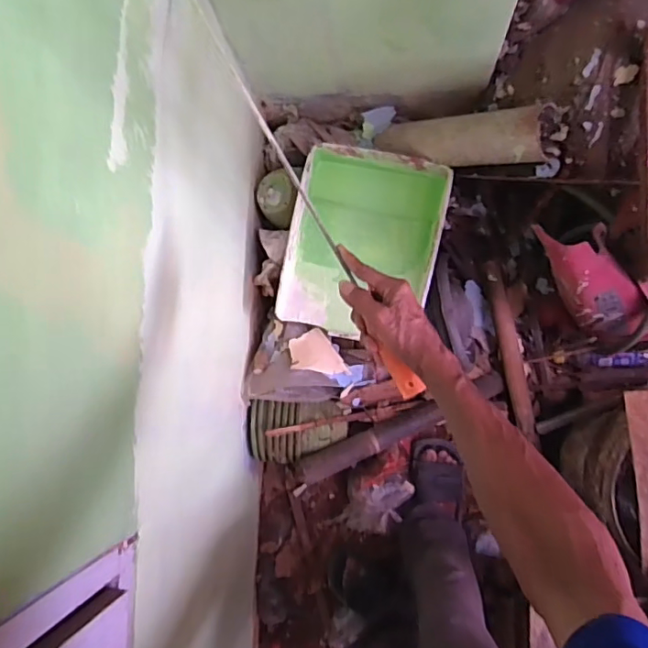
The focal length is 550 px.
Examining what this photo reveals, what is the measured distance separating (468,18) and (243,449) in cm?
85.8

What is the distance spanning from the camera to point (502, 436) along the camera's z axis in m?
0.472

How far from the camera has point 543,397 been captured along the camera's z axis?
1.214 meters

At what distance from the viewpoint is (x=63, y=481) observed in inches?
19.53

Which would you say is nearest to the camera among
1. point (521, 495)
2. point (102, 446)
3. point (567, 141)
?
point (521, 495)

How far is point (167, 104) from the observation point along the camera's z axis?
28.04 inches

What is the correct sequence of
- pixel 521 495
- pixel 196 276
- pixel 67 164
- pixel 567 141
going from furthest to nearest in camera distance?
pixel 567 141 → pixel 196 276 → pixel 67 164 → pixel 521 495

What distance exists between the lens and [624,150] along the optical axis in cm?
92.6

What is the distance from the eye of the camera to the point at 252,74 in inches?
41.64

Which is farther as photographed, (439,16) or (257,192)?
(257,192)

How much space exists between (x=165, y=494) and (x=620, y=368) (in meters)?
1.003

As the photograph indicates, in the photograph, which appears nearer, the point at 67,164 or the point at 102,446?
the point at 67,164

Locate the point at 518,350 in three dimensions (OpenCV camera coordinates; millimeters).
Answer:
(418, 60, 1162)

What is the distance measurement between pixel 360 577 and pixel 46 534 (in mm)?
871

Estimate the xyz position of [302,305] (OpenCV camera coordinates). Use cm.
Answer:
(-4.1, -3.4, 108.1)

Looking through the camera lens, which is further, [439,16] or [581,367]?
[581,367]

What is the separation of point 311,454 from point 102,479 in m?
0.615

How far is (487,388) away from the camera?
119.5 cm

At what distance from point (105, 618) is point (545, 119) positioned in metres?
0.964

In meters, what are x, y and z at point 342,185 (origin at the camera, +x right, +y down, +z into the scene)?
(0.038, -0.278, 1.124)

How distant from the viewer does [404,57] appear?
0.994 meters

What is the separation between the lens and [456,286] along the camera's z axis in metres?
1.143

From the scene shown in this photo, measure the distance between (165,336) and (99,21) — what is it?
0.352 m
